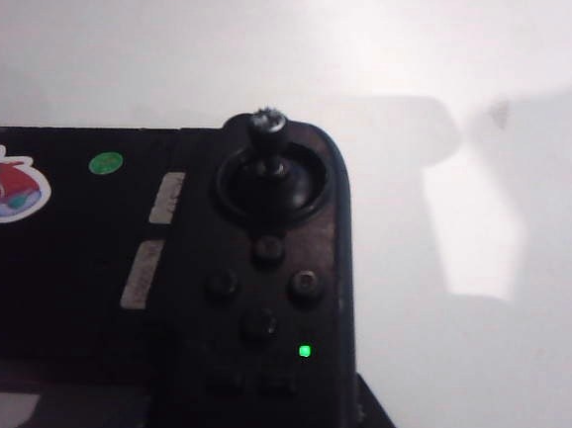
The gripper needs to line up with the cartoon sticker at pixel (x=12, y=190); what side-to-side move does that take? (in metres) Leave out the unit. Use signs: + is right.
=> -0.077
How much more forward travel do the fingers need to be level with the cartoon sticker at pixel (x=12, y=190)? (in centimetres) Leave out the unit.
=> 5.2
